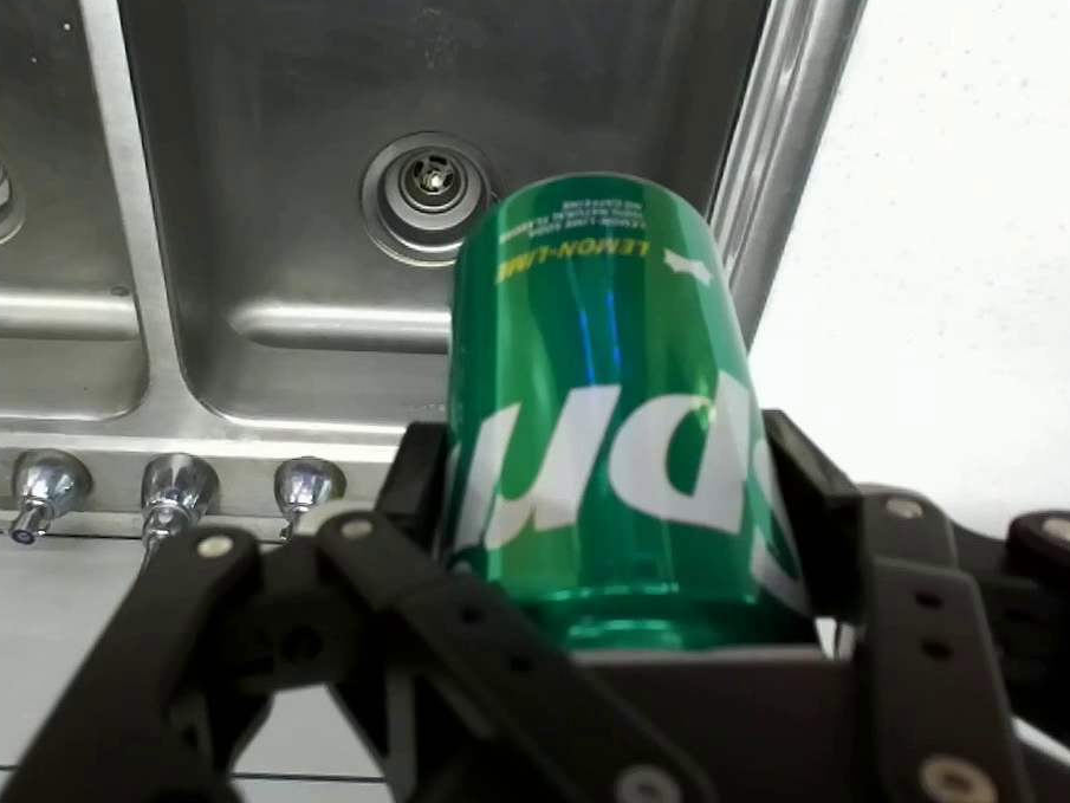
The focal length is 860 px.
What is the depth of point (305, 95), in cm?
63.2
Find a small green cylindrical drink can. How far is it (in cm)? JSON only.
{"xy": [616, 517], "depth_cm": 12.3}
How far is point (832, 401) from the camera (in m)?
0.643
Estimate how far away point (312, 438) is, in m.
0.671
